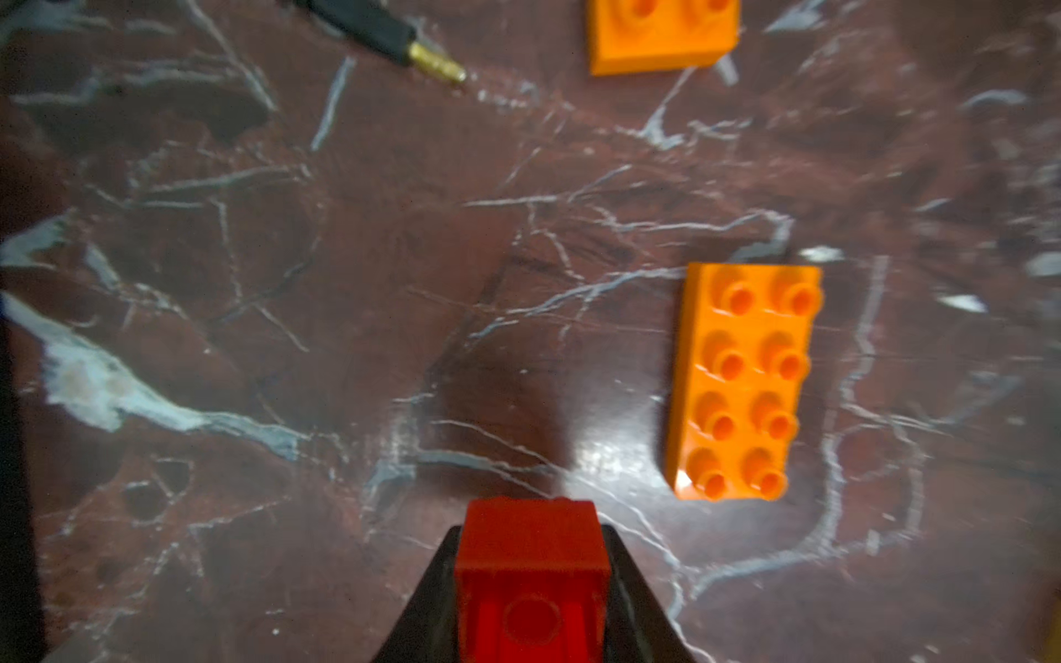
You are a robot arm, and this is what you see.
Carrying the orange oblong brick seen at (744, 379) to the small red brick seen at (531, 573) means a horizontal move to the left in the frame.
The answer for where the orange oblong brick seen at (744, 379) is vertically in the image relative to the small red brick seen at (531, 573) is up.
